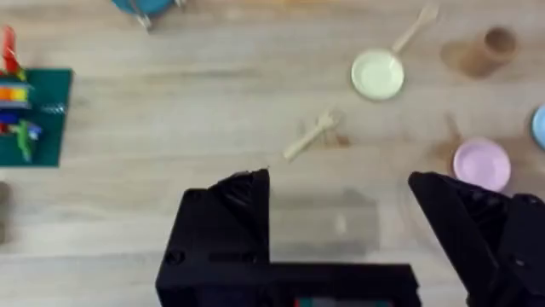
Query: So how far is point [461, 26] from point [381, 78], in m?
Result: Around 0.167 meters.
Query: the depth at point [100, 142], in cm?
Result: Around 47.1 centimeters.
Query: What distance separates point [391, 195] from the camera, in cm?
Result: Around 44.8 centimeters.
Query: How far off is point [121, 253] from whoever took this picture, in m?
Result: Around 0.440 meters.
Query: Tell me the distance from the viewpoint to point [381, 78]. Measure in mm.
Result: Around 480 millimeters.
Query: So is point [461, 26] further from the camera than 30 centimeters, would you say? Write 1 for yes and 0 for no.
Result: 1
